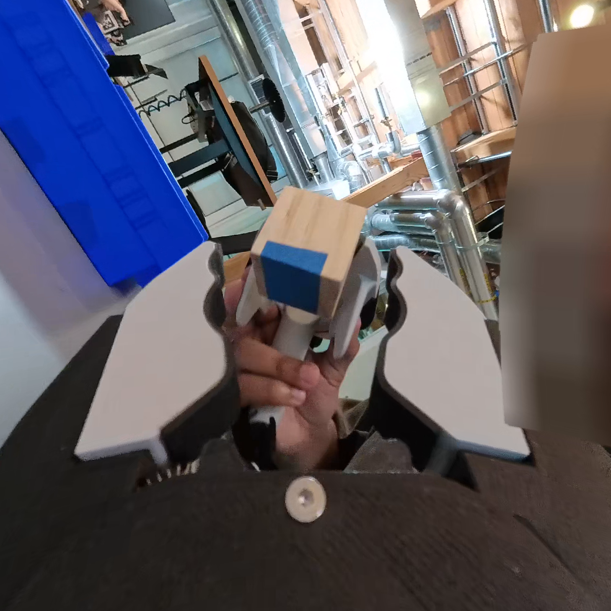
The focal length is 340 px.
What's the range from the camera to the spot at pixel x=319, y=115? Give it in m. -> 4.40 meters
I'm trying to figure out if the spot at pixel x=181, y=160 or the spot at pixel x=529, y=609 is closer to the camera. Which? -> the spot at pixel x=529, y=609
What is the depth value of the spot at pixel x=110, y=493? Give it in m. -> 0.06 meters
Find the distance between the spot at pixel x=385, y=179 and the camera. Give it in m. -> 3.06 meters
